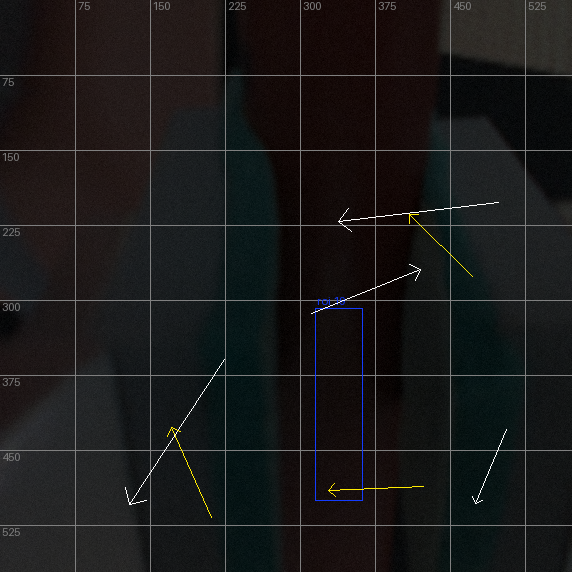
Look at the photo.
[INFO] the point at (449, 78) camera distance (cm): 22
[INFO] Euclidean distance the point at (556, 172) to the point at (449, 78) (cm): 6
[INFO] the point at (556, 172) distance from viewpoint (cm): 23
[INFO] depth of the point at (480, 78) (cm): 22
